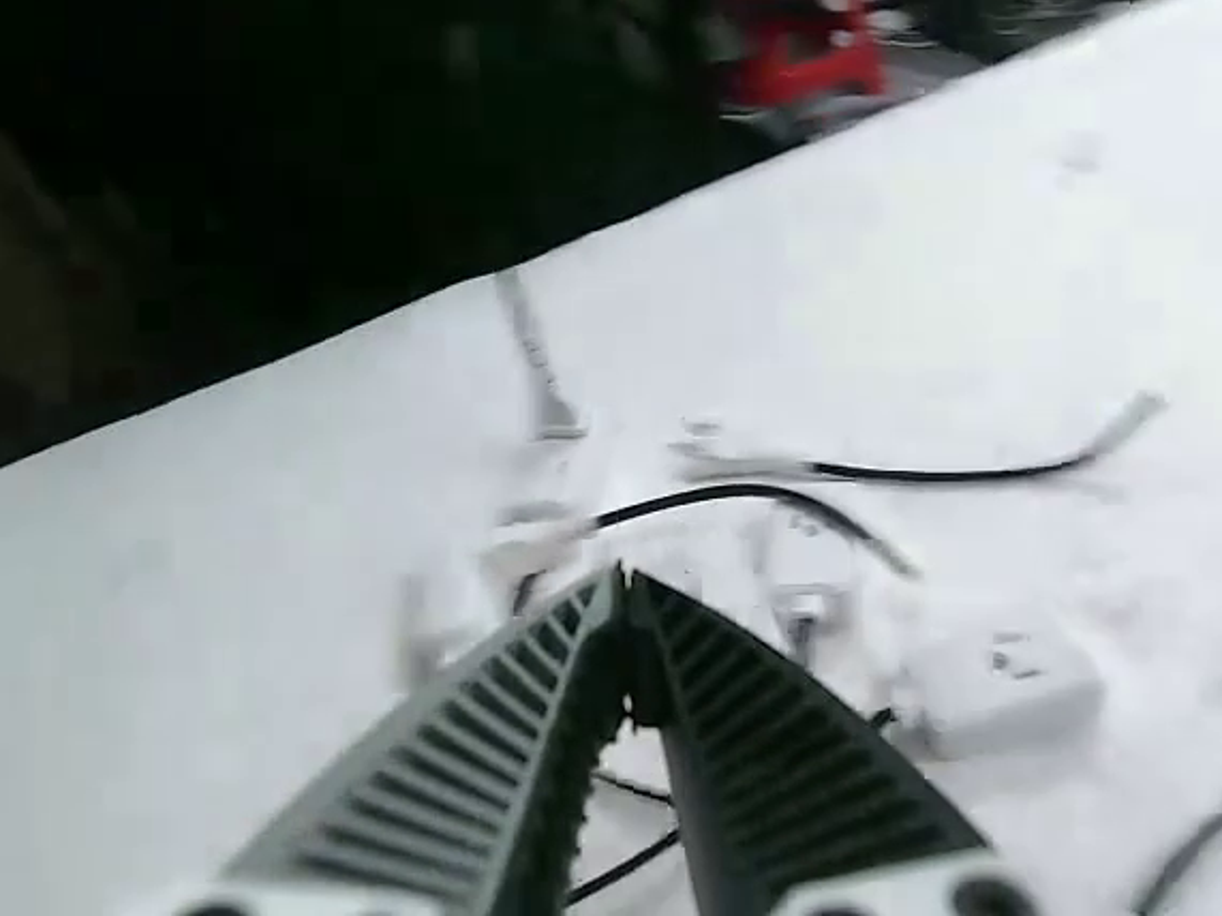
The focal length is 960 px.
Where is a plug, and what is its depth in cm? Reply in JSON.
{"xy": [1006, 685], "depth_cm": 26.2}
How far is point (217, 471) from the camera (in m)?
0.444
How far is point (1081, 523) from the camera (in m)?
0.319
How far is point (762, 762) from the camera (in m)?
0.096
